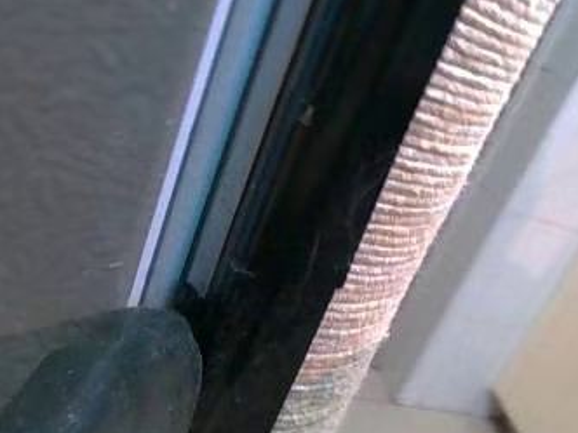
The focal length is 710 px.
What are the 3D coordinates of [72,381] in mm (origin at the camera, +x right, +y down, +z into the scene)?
(-22, 17, 74)

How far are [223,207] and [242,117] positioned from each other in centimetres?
1.2

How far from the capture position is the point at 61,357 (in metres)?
0.081

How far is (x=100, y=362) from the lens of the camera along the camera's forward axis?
7.8 centimetres

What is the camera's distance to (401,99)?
81mm

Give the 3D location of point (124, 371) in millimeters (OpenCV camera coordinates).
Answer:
(-18, 17, 78)

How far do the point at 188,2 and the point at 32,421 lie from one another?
4.8cm

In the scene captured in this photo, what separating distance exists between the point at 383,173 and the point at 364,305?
2.3 cm

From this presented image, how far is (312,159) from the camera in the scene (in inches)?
3.36

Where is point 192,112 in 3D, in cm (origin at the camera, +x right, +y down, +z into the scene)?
(-1.2, -1.3, 9.2)

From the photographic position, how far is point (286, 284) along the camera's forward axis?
0.306 ft

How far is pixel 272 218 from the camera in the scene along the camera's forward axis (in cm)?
9.0

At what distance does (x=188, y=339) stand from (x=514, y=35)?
0.191ft

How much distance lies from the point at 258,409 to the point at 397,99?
0.050 metres

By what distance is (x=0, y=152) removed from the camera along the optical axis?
3.44 inches

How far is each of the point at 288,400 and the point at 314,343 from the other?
1.1 cm

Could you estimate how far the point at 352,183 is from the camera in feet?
0.283

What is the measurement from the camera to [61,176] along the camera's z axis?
0.091 m
